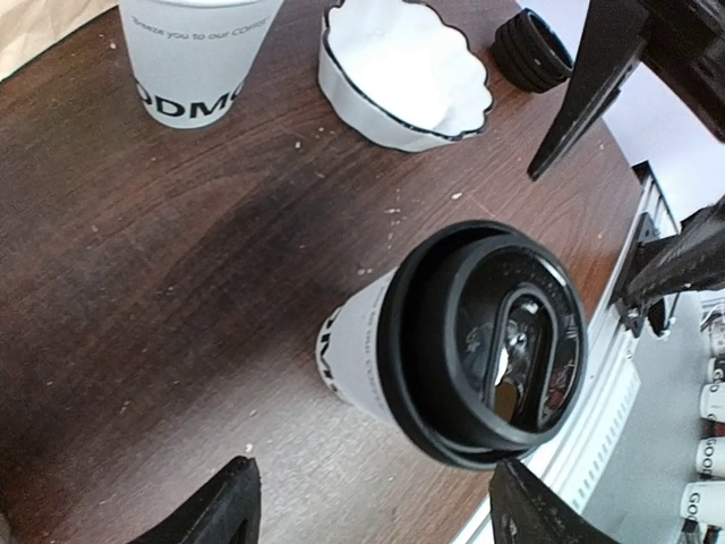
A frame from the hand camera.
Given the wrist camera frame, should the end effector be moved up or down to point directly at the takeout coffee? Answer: Move the hand up.
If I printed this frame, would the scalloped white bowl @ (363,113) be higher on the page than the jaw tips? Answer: Yes.
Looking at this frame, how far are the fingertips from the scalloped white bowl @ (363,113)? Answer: The scalloped white bowl is 20.4 centimetres away.
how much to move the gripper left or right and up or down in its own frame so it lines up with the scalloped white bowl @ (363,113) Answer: Move the gripper 0.9 centimetres left and 9.1 centimetres up.
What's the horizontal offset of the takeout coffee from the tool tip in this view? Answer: That's 2.1 centimetres right.
